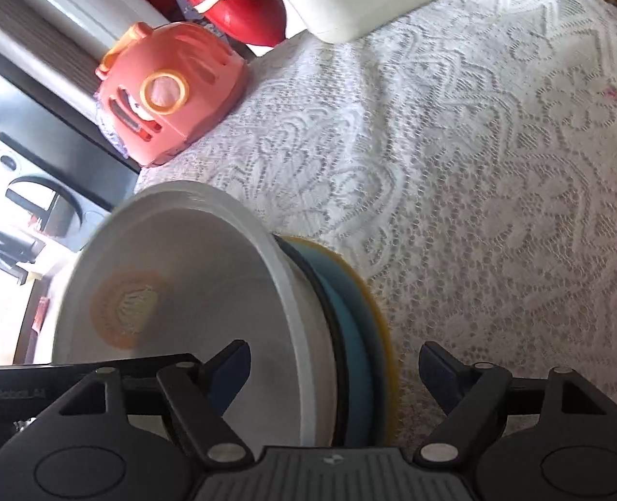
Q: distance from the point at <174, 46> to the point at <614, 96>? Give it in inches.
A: 17.2 inches
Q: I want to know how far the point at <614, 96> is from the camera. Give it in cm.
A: 15.3 centimeters
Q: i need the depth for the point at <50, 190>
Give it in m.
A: 1.472 meters
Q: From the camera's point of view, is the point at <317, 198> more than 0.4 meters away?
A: no
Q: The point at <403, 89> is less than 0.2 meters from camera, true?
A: no
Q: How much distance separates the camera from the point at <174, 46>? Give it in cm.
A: 36.1 centimeters
